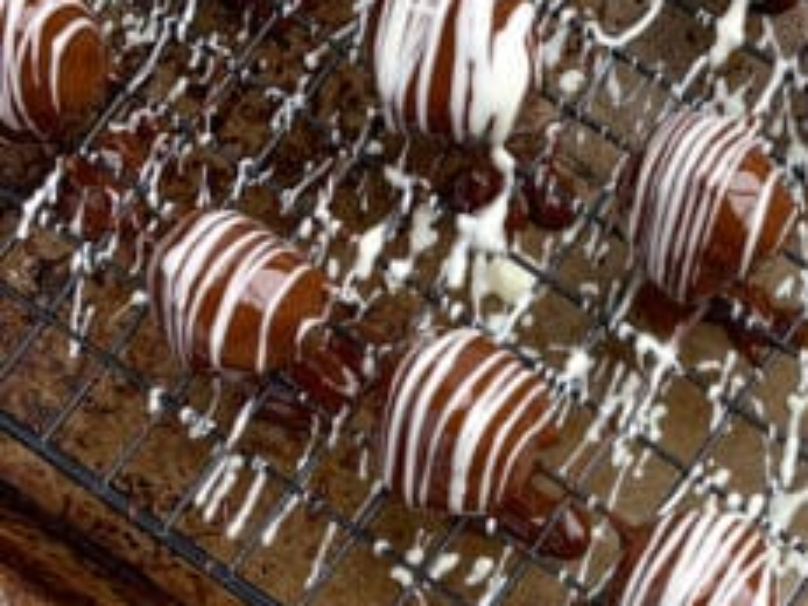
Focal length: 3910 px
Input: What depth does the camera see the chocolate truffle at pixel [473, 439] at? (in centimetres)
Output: It's about 60.4 centimetres away.
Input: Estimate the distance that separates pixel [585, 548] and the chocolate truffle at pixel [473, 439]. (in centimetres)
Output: It comes to 3.1 centimetres.
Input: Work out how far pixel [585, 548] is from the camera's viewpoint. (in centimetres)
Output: Estimated at 62.5 centimetres.
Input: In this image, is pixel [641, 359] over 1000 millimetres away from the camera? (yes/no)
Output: no
